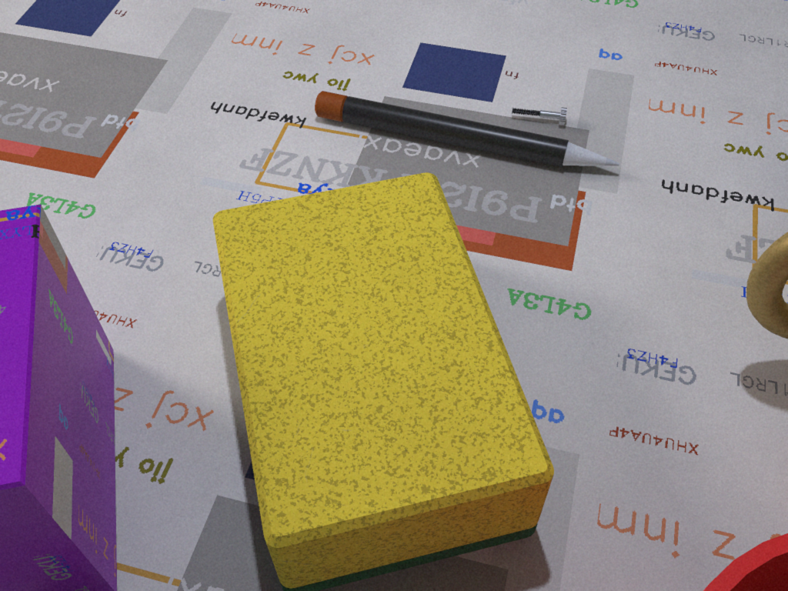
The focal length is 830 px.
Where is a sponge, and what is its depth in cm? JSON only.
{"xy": [374, 385], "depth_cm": 22.5}
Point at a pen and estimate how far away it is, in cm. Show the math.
Location: (455, 131)
Opposite edges: (315, 103), (619, 164)
Apparent span = √((619 - 315)² + (164 - 103)²) = 310 px
Actual span ≈ 12.5 cm
Depth = focal length × actual span / apparent span = 830 × 12.5 / 310 = 33.5 cm
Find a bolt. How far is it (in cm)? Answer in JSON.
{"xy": [543, 114], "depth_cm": 34.4}
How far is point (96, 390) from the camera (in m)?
0.247
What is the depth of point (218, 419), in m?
0.264
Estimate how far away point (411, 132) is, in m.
0.337
